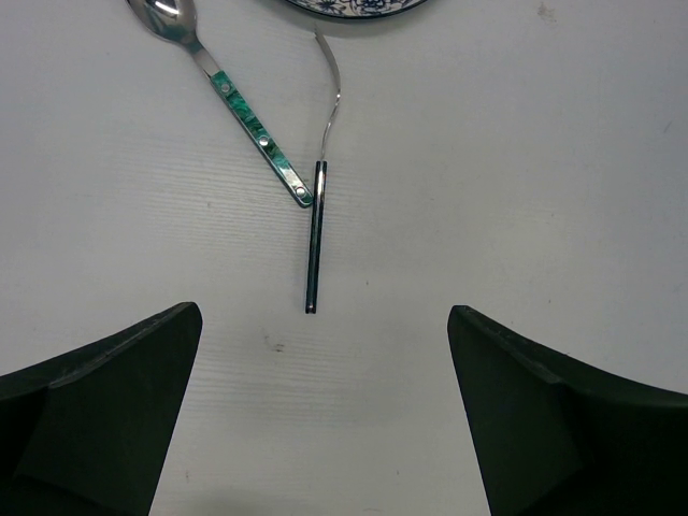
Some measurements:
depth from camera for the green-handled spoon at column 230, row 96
302 millimeters
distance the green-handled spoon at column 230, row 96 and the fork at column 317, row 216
107 millimeters
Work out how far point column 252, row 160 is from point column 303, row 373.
167 millimeters
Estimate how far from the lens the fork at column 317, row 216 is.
317 millimeters
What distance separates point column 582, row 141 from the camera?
358 millimeters
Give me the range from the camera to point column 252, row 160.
315 millimeters
